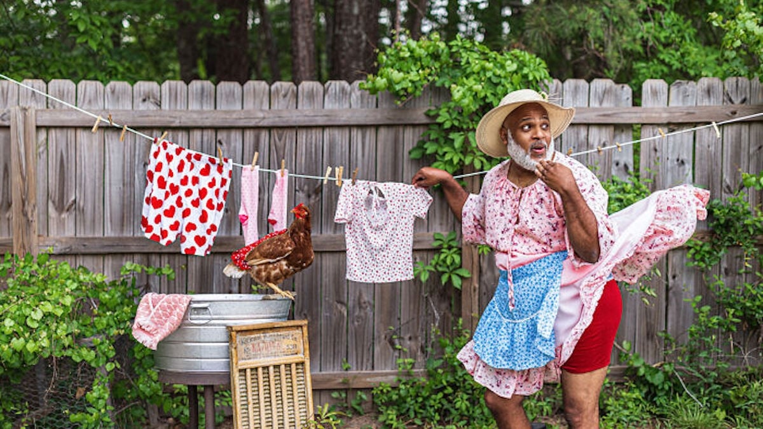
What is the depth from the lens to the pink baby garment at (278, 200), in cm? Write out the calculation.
Edge pixels: (279, 170), (277, 231)
Physical span parallel to the image plane ≈ 33.6 cm
Span in pixels = √((279 - 277)² + (231 - 170)²) = 61 px
Focal length ≈ 750 px
Depth = focal length × physical span / span in pixels = 750 × 33.6 / 61 = 413.1 cm
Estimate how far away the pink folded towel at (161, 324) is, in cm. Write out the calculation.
Edge pixels: (174, 293), (151, 350)
Physical span parallel to the image plane ≈ 28.8 cm
Span in pixels = √((174 - 151)² + (350 - 293)²) = 61 px
Depth = focal length × physical span / span in pixels = 750 × 28.8 / 61 = 354.1 cm
